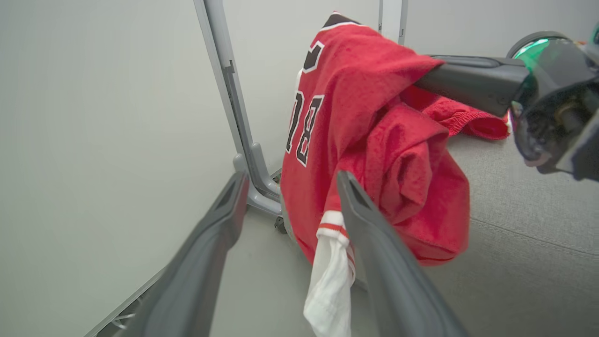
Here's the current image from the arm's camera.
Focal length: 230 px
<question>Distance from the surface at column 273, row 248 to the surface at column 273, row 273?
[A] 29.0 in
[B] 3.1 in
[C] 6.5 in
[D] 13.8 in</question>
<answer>B</answer>
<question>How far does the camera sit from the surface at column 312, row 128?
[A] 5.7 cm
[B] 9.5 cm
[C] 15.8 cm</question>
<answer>C</answer>
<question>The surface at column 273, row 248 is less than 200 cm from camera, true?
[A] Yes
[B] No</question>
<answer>A</answer>
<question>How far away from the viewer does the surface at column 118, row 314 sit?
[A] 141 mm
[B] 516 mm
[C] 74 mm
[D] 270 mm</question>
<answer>B</answer>
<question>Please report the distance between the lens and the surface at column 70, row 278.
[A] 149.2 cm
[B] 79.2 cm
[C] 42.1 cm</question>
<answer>C</answer>
